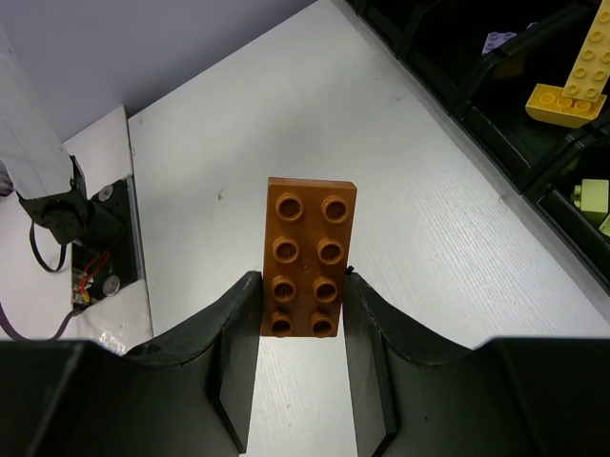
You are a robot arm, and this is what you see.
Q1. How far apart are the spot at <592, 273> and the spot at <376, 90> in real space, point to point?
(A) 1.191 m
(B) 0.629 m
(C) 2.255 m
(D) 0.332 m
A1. D

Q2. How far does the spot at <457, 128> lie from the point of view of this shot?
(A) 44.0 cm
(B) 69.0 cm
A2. A

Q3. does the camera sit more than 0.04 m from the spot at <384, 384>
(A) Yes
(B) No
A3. A

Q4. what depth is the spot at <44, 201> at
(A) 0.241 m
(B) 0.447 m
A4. B

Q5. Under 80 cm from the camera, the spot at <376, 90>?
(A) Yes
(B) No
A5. A

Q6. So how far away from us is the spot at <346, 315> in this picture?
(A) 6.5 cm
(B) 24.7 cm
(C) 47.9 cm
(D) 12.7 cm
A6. D

